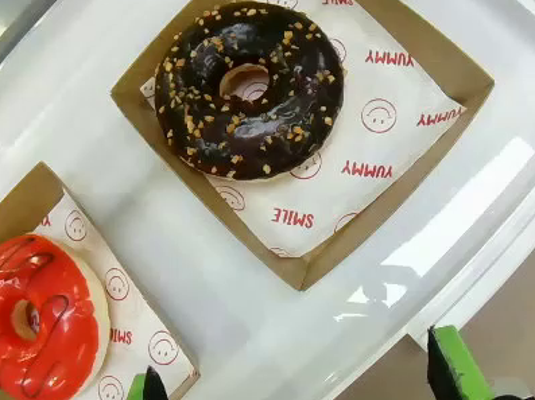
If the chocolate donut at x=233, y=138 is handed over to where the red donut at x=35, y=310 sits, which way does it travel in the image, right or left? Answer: left
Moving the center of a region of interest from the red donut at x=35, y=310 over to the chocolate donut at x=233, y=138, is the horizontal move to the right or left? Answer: right
